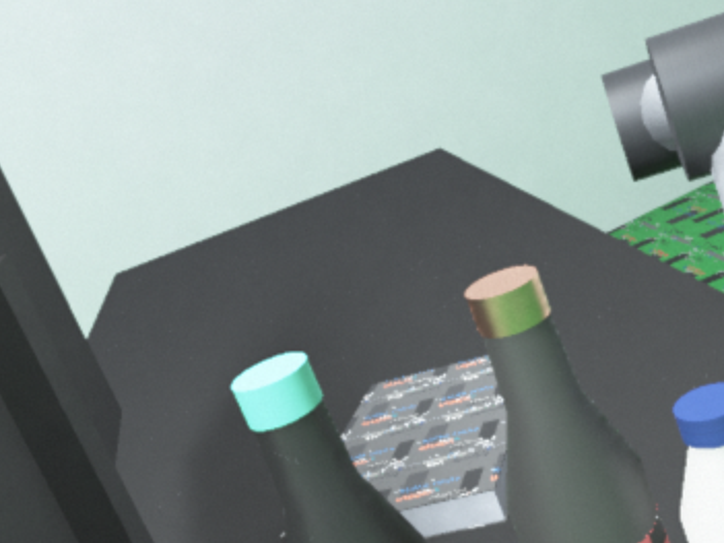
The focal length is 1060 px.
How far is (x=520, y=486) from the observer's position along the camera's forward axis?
42.1cm

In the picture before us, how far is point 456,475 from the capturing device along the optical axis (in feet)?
2.407

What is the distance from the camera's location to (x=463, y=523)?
71.3 centimetres

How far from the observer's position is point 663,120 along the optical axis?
632 mm

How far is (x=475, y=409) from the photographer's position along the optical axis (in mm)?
825

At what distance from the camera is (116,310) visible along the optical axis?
1824 mm

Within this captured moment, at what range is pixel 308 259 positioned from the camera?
1662mm

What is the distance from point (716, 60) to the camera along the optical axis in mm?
506
